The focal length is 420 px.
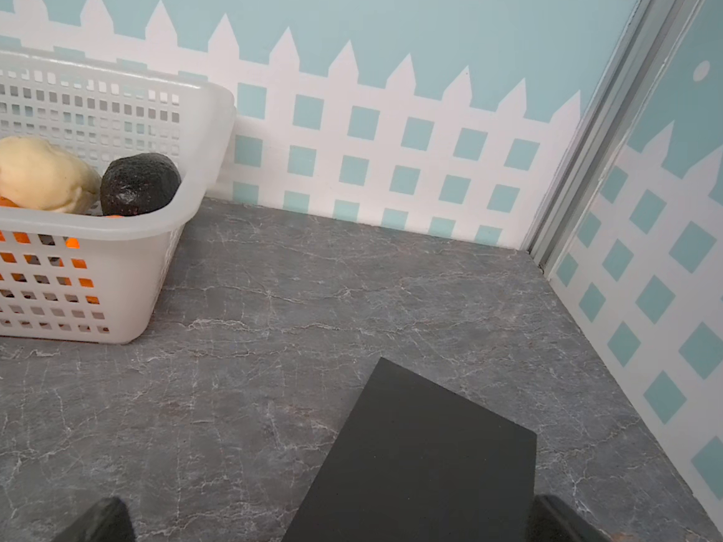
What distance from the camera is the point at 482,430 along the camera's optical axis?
24.0 cm

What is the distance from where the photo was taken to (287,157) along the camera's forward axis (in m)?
0.470

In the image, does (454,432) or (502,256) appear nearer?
(454,432)

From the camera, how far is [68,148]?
0.353m

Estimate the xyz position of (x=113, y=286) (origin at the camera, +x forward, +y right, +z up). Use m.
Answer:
(0.217, -0.135, -0.008)

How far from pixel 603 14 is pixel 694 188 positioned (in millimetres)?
178

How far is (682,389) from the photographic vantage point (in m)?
0.353

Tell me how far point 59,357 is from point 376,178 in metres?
0.353

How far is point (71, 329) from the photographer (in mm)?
237

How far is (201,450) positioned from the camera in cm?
21.6

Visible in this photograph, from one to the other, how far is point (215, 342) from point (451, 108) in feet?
1.100

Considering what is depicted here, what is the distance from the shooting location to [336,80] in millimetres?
436

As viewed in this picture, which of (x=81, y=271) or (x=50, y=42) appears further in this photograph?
(x=50, y=42)

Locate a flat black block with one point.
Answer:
(402,514)

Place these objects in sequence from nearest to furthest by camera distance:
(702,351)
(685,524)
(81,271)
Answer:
(81,271), (685,524), (702,351)

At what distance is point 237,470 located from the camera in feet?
0.697

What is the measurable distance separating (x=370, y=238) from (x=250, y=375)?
0.722 feet

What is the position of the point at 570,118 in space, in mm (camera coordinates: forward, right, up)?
(473, 221, 151)
